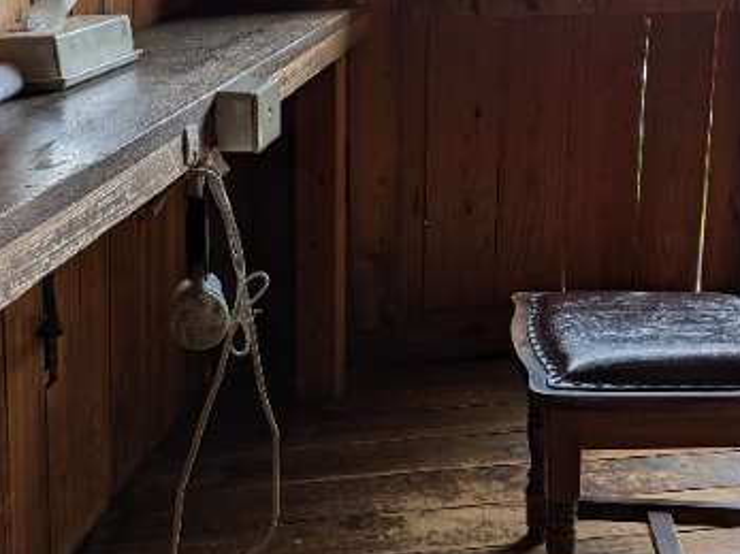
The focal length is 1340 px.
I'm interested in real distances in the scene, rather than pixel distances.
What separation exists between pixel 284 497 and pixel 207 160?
1.11 meters

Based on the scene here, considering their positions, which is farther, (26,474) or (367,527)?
(367,527)

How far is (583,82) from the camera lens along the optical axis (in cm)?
325

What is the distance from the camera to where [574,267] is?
11.1 ft

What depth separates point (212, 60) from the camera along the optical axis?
6.69ft

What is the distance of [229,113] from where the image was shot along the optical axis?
1787mm

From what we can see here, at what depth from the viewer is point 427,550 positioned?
247 centimetres

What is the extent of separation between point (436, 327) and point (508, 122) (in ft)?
1.80

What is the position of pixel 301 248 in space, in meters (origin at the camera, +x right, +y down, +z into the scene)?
(-0.15, -0.07, 3.04)

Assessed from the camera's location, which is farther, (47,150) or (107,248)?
(107,248)

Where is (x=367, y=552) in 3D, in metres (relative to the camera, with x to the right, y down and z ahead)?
(0.00, 0.50, 2.46)

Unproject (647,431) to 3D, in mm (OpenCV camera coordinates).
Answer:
(436, 243, 2106)

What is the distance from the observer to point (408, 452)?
2.88 meters

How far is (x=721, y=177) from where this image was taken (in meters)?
3.39

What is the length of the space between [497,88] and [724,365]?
131 cm

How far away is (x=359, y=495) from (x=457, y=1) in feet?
3.86

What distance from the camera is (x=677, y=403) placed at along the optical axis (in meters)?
2.06

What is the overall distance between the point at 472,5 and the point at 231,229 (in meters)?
1.44

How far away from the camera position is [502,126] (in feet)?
10.7

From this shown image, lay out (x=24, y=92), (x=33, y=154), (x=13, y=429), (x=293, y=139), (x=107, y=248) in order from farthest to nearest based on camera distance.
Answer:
1. (x=293, y=139)
2. (x=107, y=248)
3. (x=13, y=429)
4. (x=24, y=92)
5. (x=33, y=154)

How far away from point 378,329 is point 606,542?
3.36ft

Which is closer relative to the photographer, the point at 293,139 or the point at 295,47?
the point at 295,47

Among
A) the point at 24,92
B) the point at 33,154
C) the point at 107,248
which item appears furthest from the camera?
the point at 107,248
